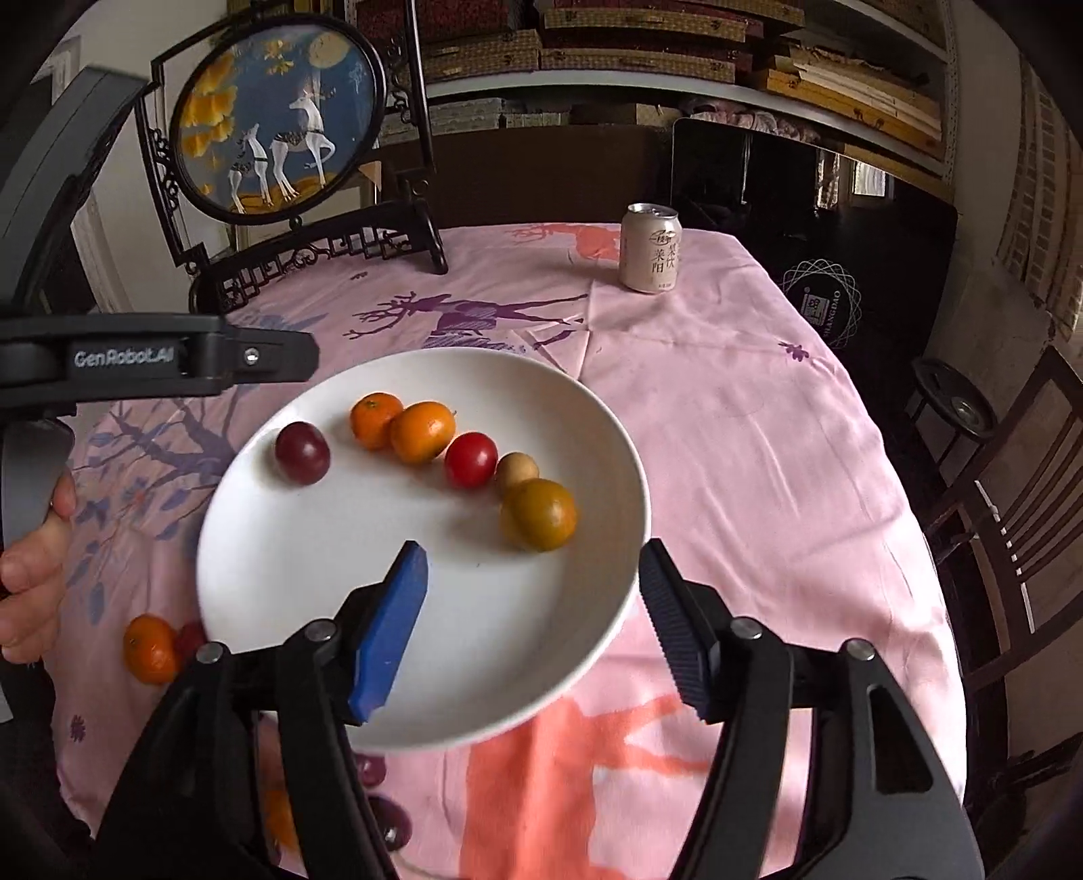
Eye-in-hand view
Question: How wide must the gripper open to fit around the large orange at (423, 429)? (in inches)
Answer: 1.6in wide.

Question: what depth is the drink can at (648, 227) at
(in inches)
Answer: The depth is 14.6in.

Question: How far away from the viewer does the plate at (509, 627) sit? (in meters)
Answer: The depth is 0.181m.

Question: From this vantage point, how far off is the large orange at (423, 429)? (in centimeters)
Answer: Depth: 23.5cm.

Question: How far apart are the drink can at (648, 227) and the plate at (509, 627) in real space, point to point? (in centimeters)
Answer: Roughly 37.8cm.

